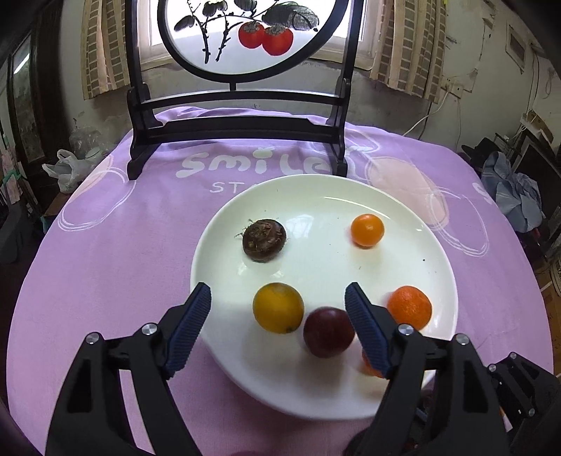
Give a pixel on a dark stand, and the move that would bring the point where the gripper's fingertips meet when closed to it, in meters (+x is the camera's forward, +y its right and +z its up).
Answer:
(238, 126), offset (0.189, -0.064, 0.207)

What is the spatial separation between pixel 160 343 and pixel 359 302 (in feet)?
0.295

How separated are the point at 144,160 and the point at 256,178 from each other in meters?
0.217

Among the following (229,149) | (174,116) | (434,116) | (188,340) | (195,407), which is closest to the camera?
(188,340)

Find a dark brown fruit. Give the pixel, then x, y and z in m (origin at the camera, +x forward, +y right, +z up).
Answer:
(264, 240), at (0.195, -0.012, -0.008)

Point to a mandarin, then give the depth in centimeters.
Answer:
(409, 308), 14.1 centimeters

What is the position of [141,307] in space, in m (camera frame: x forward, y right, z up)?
(0.163, -0.127, -0.071)

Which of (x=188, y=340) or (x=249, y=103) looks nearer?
(x=188, y=340)

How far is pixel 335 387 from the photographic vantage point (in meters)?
0.128

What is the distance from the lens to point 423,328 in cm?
14.2

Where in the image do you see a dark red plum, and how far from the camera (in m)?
(328, 337), 0.130 m

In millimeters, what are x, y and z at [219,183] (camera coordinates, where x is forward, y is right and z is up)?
(275, -77, 64)

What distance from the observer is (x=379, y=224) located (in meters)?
0.206

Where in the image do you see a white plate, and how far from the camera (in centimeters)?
(350, 190), 25.3 centimeters

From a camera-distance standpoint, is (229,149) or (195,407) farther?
(229,149)

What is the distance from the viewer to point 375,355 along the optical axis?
2.69 inches

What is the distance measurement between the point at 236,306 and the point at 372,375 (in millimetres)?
129

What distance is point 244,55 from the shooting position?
0.224m

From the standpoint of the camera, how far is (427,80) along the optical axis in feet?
1.775

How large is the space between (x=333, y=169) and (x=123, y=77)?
38.13 inches

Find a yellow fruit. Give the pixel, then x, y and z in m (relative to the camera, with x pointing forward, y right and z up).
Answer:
(277, 308), at (0.141, 0.000, -0.053)

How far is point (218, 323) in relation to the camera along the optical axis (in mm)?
148

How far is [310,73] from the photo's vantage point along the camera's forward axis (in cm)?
71.9
